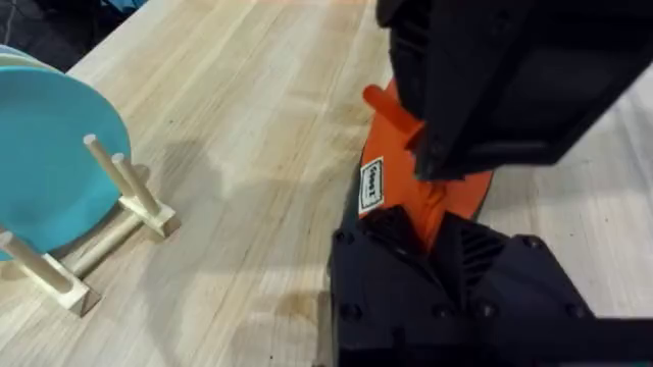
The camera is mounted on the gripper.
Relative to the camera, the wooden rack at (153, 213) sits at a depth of 254 millimeters.
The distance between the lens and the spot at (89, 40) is 1850 millimeters.
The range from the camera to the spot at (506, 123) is 93 millimeters.
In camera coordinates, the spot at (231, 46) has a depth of 409 millimeters.
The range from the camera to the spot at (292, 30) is 431 millimeters.
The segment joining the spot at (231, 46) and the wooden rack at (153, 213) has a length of 233 millimeters.
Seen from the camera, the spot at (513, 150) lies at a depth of 100 millimeters.
